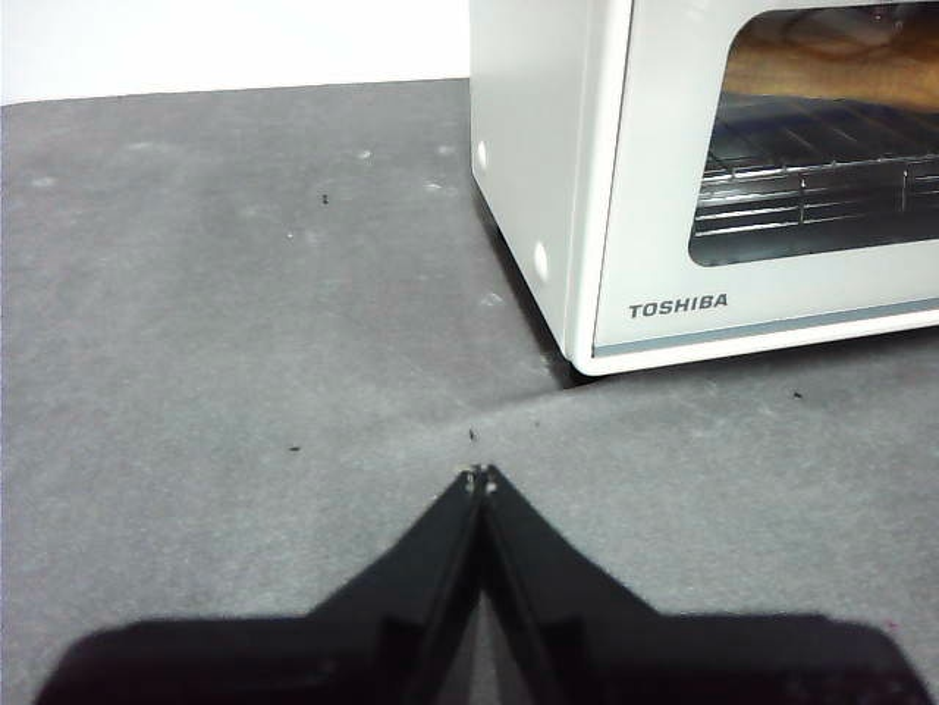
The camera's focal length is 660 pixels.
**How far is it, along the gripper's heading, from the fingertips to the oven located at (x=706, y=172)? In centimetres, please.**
around 14 centimetres

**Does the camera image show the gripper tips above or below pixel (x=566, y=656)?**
above

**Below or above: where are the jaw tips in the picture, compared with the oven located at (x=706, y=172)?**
below

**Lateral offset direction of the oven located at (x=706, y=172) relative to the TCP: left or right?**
right

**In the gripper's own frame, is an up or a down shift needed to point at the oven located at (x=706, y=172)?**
up

